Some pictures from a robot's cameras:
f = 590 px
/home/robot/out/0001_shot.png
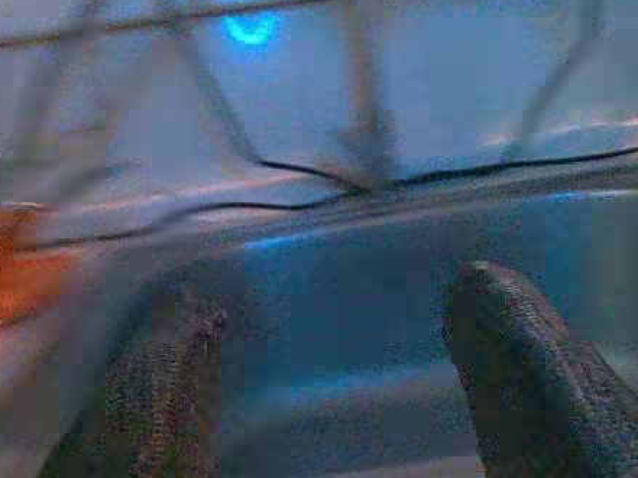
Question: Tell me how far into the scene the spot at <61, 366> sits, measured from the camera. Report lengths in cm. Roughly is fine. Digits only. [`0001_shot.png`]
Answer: 30

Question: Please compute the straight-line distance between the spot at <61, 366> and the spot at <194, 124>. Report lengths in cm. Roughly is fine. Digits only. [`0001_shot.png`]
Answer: 32

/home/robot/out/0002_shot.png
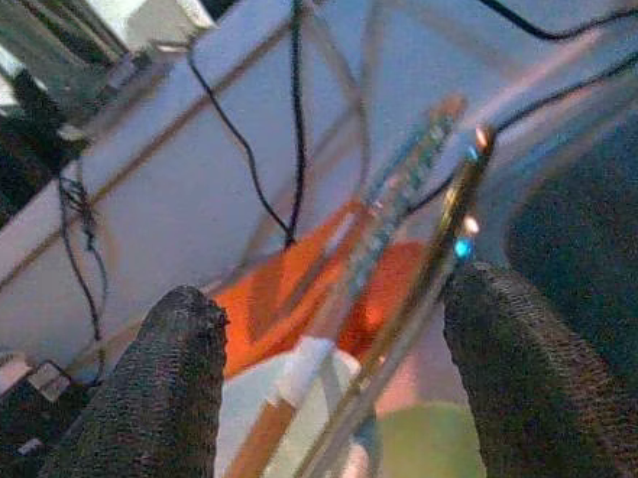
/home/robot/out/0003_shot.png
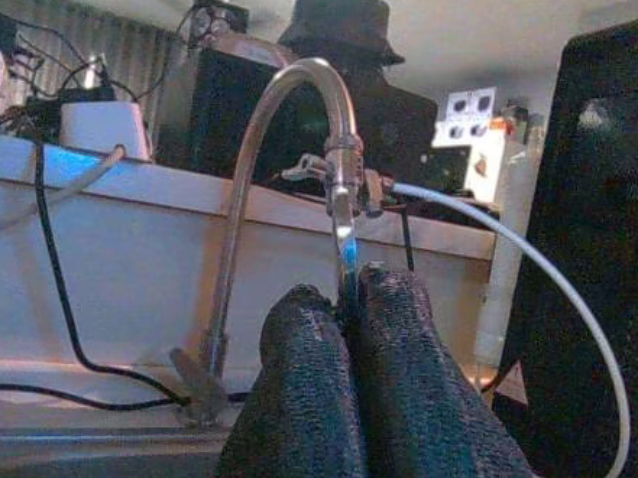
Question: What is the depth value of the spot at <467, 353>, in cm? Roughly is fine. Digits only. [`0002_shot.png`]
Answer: 9

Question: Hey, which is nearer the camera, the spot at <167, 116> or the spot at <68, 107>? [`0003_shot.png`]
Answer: spot at <68, 107>

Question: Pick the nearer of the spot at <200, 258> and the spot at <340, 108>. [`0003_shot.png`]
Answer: spot at <340, 108>

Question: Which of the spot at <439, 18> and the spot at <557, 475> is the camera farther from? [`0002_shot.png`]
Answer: spot at <439, 18>

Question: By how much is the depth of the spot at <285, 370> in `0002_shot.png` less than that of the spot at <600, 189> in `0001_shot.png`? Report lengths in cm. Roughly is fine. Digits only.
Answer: 35

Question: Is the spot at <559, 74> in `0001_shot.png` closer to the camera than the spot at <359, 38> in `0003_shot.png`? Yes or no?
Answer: yes

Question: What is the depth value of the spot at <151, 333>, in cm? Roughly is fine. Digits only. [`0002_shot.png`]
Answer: 8

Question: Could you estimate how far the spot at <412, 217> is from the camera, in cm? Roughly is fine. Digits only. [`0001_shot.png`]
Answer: 53

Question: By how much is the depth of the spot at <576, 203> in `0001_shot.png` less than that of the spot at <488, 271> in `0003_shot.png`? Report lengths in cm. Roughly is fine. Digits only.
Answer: 20

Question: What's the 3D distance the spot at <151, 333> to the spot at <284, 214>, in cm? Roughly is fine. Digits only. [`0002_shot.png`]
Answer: 45

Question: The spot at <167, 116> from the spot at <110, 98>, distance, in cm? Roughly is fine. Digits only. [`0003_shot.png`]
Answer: 25

